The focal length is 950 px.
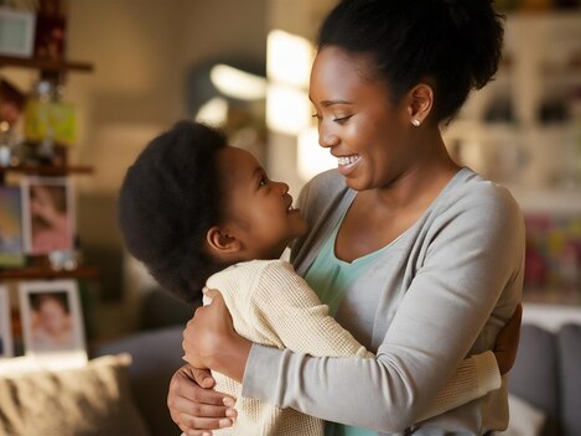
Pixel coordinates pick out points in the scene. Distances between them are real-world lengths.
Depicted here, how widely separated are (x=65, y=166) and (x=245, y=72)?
138 inches

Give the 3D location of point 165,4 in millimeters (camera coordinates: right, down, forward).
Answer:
(-851, -1455, 6487)

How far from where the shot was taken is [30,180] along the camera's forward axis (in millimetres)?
2876

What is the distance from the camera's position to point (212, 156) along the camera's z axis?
1.47m

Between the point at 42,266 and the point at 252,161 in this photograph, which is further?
the point at 42,266

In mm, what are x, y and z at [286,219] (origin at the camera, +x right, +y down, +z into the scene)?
(-6, 3, 1487)

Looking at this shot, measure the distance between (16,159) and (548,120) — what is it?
12.9 feet

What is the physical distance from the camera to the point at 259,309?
1.33 meters

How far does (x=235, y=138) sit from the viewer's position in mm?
6071

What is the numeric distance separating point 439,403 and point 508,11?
16.8 feet

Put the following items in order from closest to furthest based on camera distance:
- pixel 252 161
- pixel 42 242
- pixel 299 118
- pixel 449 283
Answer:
pixel 449 283 → pixel 252 161 → pixel 42 242 → pixel 299 118

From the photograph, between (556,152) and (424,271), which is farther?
(556,152)

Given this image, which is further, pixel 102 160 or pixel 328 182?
pixel 102 160

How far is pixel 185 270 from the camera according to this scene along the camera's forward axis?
1.48 meters

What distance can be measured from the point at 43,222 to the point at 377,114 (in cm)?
179

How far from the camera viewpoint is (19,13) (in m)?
2.87

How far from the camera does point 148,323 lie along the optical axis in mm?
5765

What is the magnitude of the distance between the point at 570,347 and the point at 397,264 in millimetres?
1900

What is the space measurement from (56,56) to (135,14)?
334cm

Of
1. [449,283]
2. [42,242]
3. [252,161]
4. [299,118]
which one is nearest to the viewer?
[449,283]

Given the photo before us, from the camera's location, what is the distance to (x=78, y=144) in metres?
5.58

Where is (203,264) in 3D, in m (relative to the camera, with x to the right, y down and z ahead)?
(-0.13, 0.07, 1.47)

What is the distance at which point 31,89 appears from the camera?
298 centimetres
